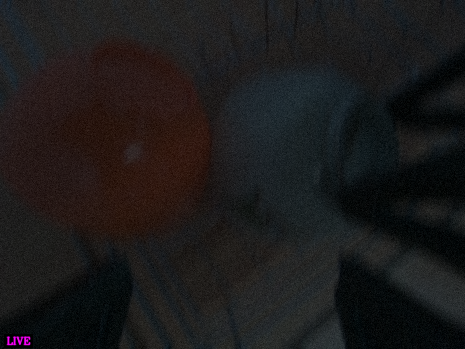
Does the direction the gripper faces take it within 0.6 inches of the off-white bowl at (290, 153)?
no
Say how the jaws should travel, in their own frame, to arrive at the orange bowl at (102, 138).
left 2.2 inches; up 1.2 inches; forward 1.8 inches
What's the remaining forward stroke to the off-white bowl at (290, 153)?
2.1 inches
